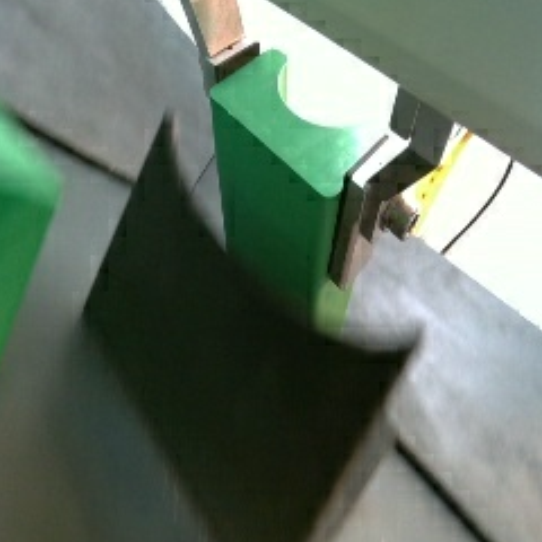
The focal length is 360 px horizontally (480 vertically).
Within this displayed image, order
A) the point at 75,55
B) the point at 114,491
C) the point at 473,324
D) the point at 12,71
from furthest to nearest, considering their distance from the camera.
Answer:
the point at 473,324, the point at 75,55, the point at 12,71, the point at 114,491

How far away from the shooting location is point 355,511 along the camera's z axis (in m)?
0.175

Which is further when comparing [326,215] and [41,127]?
[41,127]

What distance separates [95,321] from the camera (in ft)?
0.496

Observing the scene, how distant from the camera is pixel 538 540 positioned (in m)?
0.256

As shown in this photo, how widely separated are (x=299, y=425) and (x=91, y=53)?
0.372 metres

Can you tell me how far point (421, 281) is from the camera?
15.52 inches

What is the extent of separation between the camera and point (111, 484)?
0.099 metres

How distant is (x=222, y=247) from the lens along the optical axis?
12.4cm

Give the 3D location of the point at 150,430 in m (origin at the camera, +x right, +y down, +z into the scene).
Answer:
(-0.044, 0.044, 0.127)

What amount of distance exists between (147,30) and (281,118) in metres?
0.384

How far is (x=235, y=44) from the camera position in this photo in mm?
138

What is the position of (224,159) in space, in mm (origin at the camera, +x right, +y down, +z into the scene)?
(-18, -33, 140)

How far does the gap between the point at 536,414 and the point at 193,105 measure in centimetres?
46.9

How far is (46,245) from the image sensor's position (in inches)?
6.89

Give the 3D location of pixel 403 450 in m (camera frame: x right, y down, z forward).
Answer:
(0.109, 0.111, 0.291)

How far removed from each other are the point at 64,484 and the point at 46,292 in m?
0.078

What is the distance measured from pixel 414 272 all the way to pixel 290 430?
339 mm

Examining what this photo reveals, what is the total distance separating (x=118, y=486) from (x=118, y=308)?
61 mm

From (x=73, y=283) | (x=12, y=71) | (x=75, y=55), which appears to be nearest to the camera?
(x=73, y=283)

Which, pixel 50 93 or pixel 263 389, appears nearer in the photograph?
pixel 263 389

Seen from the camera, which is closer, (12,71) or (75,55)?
(12,71)

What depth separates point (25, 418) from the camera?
96 millimetres
